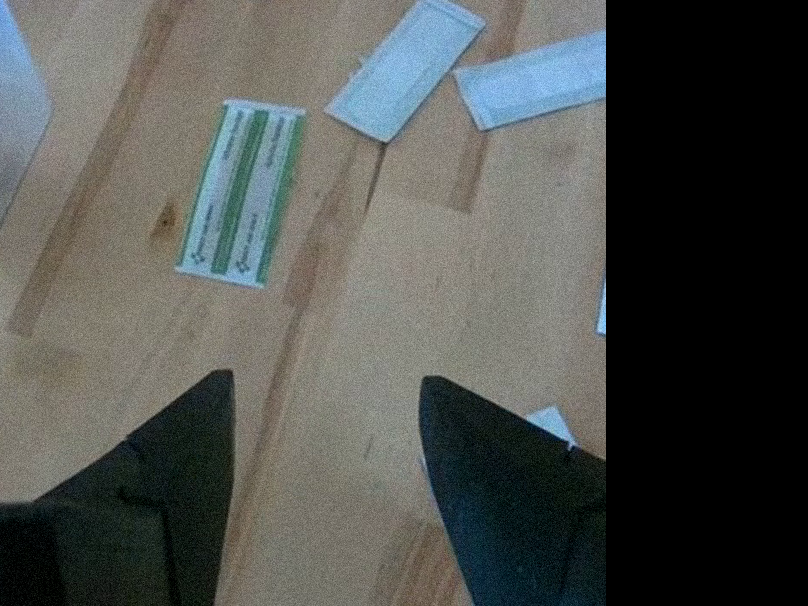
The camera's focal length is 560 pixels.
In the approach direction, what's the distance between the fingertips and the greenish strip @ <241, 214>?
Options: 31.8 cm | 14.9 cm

14.9 cm

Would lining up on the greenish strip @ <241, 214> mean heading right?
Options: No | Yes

No

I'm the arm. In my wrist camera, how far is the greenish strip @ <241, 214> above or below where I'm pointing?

0.7 cm up

